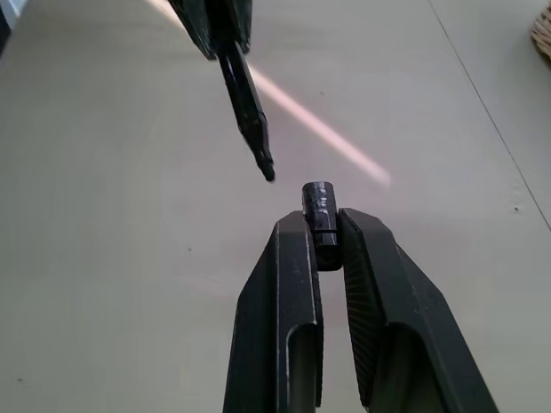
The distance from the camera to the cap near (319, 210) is 0.104 metres.
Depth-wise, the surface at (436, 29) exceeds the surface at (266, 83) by 0.091 metres.
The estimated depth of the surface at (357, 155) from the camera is 0.254 metres.
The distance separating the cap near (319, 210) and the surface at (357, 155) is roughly 0.161 metres.
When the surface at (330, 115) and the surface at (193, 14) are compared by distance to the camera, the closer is the surface at (193, 14).
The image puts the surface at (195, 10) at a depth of 0.130 metres.
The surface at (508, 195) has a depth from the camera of 0.264 metres.
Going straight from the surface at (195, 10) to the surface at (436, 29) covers 0.324 metres.
